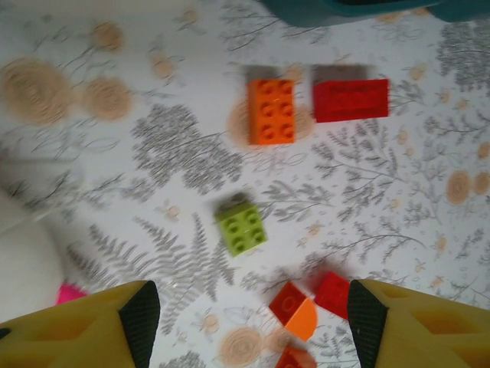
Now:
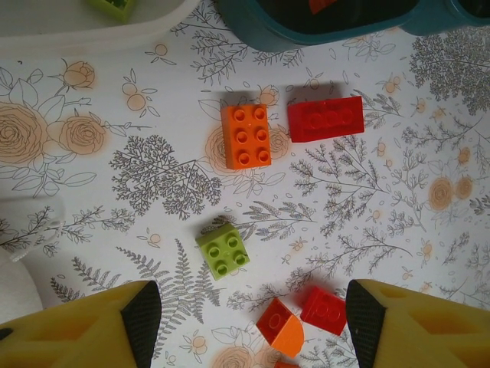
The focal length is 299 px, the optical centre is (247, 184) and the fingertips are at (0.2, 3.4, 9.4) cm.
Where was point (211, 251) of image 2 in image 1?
[230, 226]
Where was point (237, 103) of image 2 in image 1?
[264, 78]
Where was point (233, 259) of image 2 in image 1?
[251, 237]
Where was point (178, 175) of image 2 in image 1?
[201, 147]
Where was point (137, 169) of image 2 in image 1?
[160, 138]
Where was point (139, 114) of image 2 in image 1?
[165, 82]
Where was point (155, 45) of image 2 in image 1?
[185, 11]
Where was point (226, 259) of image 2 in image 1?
[244, 236]
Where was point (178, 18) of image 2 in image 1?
out of view
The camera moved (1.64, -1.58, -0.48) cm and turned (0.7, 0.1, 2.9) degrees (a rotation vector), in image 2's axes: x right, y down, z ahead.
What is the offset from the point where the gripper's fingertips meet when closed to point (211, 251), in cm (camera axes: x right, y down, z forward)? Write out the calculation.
Match in image 1: (230, 226)
Lens distortion: small
Without the rotation = (230, 226) rotated by (-0.7, -0.1, -2.9) degrees = (232, 231)
Disparity in x = 232 - 211 = 21 px
Pixels from centre = 232 - 247 = -15 px
Depth = (focal length × move right - pixels from centre × move ahead) / disparity = (299 × 1.64 - (-15) × (-0.48)) / 21 = (490.36 - 7.2) / 21 = 483.16 / 21 = 23.0 cm
Right of the camera = (x - centre x) × depth / focal length = (211 - 247) × 23.0 / 299 = -2.8 cm
Down from the camera = (y - centre y) × depth / focal length = (251 - 184) × 23.0 / 299 = 5.2 cm
Offset = (right, down, depth) - fingertips = (-2.8, 5.2, 23.0) - (0.2, 3.4, 9.4) = (-3.0, 1.8, 13.6) cm
Between the fingers? no
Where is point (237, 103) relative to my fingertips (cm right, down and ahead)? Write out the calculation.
Match in image 1: (264, 78)
Lens distortion: small
Without the rotation = (264, 78) rotated by (-0.7, -0.1, -2.9) degrees = (258, 81)
Disparity in y = 81 - 103 = -22 px
Pixels from centre = 81 - 184 = -103 px
Depth = (focal length × move down - pixels from centre × move ahead) / disparity = (299 × (-1.58) - (-103) × (-0.48)) / (-22) = (-472.42 - 49.44) / (-22) = -521.86 / (-22) = 23.7 cm
Right of the camera = (x - centre x) × depth / focal length = (237 - 247) × 23.7 / 299 = -0.8 cm
Down from the camera = (y - centre y) × depth / focal length = (103 - 184) × 23.7 / 299 = -6.4 cm
Offset = (right, down, depth) - fingertips = (-0.8, -6.4, 23.7) - (0.2, 3.4, 9.4) = (-1.0, -9.8, 14.3) cm
Between the fingers? no
